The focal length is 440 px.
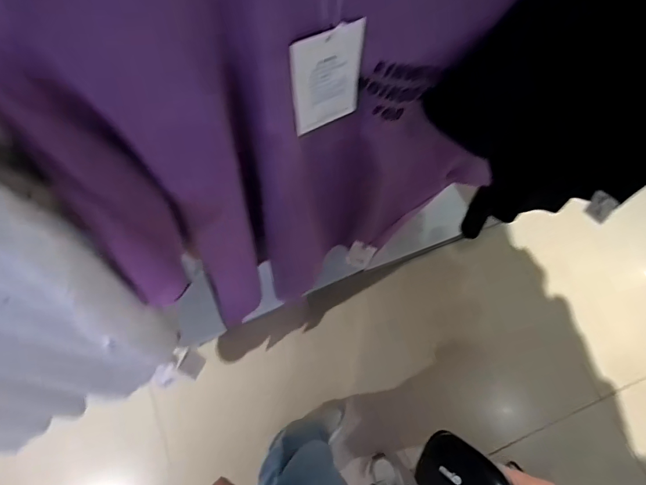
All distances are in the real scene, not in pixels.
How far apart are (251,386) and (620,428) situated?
115.3cm

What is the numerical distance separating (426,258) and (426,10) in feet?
3.98

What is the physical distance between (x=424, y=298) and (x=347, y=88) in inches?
47.69

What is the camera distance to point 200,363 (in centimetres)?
101.9

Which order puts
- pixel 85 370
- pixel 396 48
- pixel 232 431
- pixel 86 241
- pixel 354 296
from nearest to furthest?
pixel 86 241 → pixel 396 48 → pixel 85 370 → pixel 232 431 → pixel 354 296

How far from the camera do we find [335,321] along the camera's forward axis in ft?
4.47

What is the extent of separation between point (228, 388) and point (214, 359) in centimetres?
9.0

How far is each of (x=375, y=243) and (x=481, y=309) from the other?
0.86 metres

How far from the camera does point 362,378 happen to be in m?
1.33

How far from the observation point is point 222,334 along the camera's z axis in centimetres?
127.3

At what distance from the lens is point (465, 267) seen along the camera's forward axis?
1.52 metres

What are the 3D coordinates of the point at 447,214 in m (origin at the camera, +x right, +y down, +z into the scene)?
(0.411, -0.091, 1.452)

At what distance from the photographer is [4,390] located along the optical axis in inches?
22.29

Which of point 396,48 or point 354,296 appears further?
point 354,296

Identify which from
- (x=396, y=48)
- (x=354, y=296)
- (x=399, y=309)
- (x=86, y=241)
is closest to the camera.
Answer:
(x=86, y=241)

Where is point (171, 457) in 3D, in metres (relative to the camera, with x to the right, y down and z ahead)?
(-0.415, 0.590, 1.204)

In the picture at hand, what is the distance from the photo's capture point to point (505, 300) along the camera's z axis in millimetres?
1517

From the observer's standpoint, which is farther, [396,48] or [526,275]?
[526,275]

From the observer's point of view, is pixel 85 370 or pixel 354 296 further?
pixel 354 296

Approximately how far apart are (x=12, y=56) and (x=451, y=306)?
4.830 feet

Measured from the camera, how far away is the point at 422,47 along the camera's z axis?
39.8cm

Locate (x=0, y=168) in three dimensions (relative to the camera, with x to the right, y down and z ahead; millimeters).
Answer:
(-207, -47, 282)

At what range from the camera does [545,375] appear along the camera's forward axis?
150.2 centimetres
